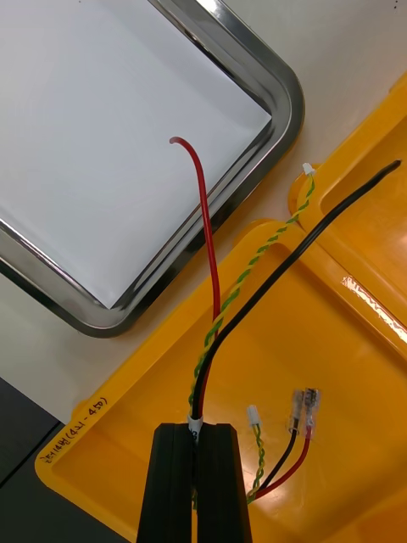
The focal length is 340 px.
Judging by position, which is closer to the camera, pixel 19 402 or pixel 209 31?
pixel 209 31

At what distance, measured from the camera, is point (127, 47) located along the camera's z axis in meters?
0.248

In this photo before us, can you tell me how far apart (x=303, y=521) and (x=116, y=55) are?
493mm

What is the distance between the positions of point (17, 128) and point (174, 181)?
134mm

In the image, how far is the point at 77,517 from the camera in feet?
1.731

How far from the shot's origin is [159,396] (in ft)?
1.099

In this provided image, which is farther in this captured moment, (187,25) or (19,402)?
(19,402)

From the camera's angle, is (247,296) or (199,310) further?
(247,296)

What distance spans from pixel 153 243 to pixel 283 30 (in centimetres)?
18.9

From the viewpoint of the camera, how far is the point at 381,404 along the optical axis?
32.3 centimetres

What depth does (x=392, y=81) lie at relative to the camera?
24.6cm

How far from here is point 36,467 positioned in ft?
0.929

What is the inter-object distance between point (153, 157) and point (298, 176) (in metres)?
0.118

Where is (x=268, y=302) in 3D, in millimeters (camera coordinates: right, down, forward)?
(64, 28, 299)

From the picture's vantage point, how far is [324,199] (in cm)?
21.3

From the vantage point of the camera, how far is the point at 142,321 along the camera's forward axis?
31.2 centimetres

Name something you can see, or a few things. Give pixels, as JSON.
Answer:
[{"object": "cables", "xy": [215, 315]}]

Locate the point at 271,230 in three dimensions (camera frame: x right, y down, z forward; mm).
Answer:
(48, -26, 215)
